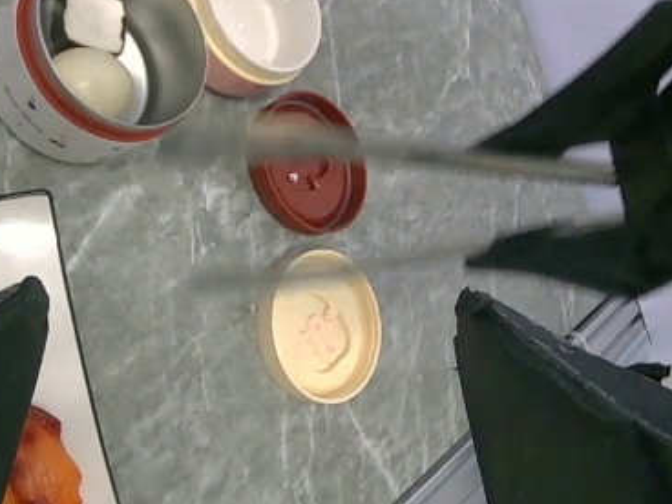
| the spot at (660, 351) depth | 1015 millimeters |
| the spot at (249, 304) depth | 524 millimeters |
| the spot at (652, 287) depth | 309 millimeters |
